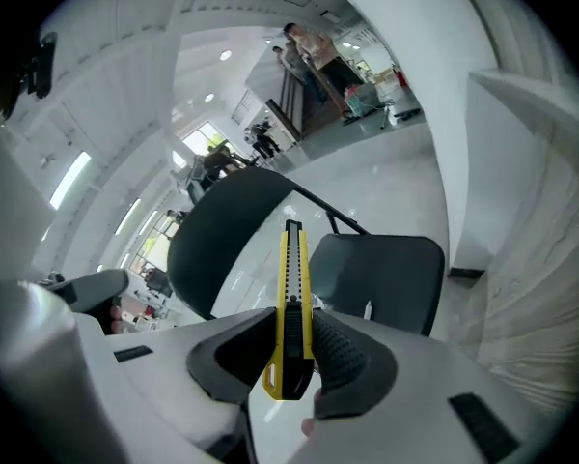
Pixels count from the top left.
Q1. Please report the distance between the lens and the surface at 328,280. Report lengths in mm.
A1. about 422 mm

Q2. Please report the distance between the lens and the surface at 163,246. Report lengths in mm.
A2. about 3439 mm

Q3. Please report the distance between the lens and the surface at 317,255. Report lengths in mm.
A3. about 523 mm

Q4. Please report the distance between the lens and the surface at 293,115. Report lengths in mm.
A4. about 3224 mm

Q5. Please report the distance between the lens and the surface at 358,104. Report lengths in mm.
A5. about 1520 mm

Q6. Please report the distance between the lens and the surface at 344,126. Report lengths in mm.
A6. about 1862 mm

